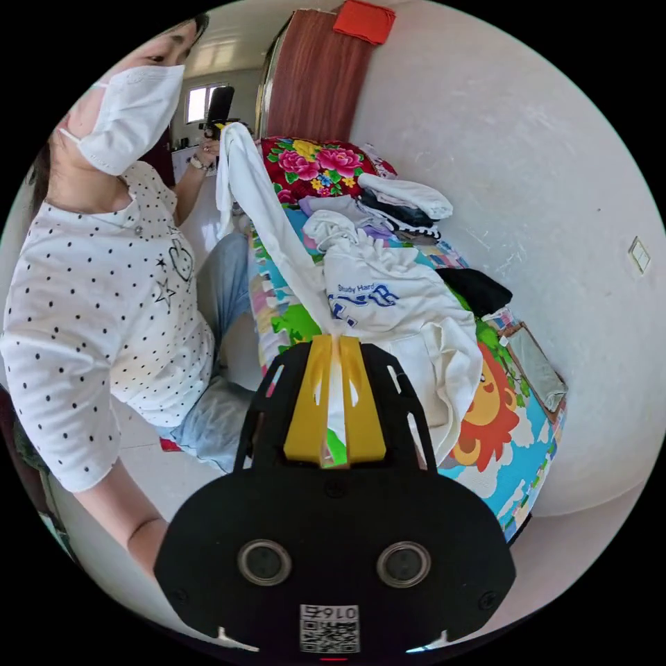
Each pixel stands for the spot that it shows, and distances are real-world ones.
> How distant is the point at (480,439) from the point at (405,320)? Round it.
Somewhere around 35 centimetres.
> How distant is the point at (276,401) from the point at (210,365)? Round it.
Somewhere around 51 centimetres.
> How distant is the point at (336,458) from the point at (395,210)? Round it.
Somewhere around 93 centimetres.
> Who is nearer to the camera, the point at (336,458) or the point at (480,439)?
The point at (336,458), it seems.
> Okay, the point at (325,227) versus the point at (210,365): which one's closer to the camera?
The point at (210,365) is nearer the lens.
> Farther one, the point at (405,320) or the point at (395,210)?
The point at (395,210) is deeper.
